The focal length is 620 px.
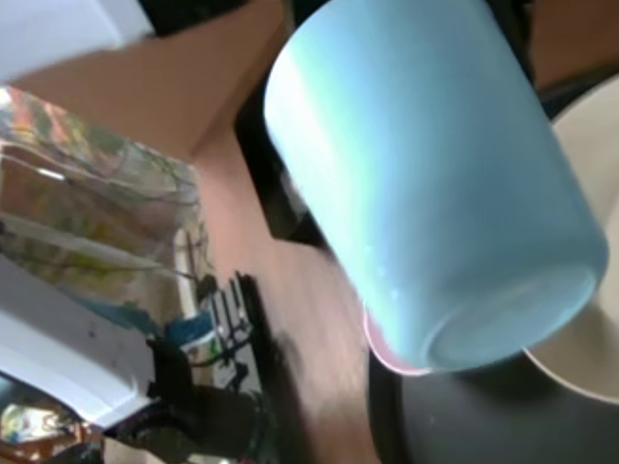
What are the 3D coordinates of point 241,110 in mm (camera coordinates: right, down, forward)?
(-94, -174, 909)

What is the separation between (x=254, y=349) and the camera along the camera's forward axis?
647 millimetres

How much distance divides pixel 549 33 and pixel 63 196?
3.07 meters

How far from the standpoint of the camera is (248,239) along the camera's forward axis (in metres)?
0.77

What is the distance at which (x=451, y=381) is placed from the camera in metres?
0.45

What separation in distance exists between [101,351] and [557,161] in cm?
40.2

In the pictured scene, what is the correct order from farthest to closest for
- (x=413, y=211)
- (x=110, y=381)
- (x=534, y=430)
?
(x=110, y=381)
(x=534, y=430)
(x=413, y=211)

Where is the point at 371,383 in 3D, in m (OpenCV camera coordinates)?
(0.052, 0.124, 0.498)

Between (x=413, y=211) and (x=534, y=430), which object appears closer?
(x=413, y=211)

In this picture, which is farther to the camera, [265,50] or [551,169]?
[265,50]

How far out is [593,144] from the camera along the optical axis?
39.4cm

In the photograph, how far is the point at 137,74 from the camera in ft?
3.04

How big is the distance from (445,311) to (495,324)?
0.02m

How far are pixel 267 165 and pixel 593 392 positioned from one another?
0.54 m

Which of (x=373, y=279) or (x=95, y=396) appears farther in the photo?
(x=95, y=396)

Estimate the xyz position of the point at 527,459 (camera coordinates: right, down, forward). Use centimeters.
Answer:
(14.3, 14.9, 38.4)

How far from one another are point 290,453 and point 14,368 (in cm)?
24.6

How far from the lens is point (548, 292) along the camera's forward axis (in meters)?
0.14

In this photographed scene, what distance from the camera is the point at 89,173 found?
331.5 centimetres

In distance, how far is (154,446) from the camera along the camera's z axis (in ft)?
1.71

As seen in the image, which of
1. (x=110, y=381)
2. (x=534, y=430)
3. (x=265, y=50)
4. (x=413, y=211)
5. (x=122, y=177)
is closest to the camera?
(x=413, y=211)

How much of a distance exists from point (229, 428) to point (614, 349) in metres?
0.34

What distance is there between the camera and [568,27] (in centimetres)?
47.8
